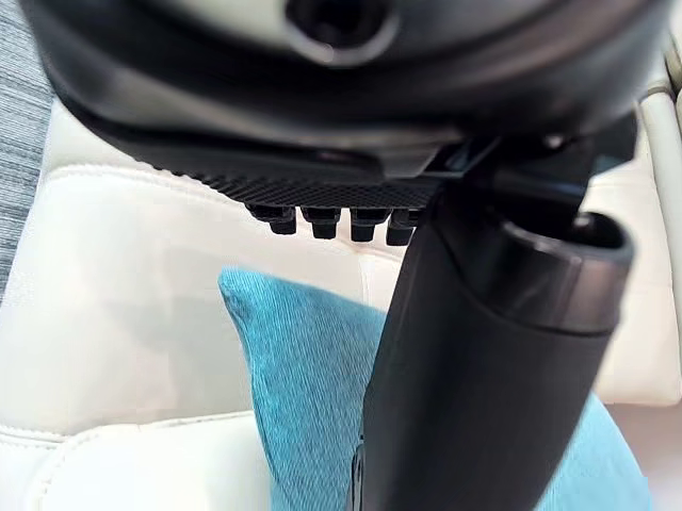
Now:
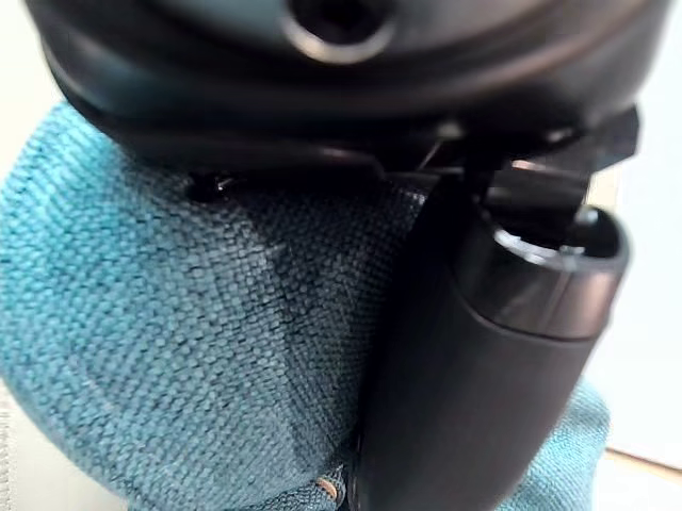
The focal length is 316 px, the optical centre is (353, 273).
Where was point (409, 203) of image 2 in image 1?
moved
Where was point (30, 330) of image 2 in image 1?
out of view
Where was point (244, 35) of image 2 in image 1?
on the gripper
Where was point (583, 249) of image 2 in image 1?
on the gripper
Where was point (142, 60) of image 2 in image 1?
on the gripper
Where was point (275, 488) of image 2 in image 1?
out of view
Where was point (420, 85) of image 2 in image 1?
on the gripper
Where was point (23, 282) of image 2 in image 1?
out of view
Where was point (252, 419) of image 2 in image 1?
out of view
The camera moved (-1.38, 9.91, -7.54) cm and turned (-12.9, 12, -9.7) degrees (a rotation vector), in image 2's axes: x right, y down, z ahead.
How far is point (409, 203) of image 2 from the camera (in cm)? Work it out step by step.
Same point in image 1: it moved, so can't triangulate
Depth ≈ 6.4 cm
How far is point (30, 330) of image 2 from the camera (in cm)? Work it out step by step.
Same point in image 1: out of view, so can't triangulate
Depth ≈ 5.7 cm
